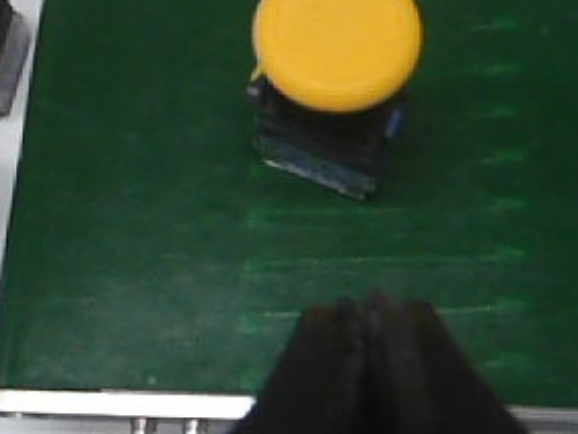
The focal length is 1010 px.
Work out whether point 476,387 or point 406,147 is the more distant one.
Point 406,147
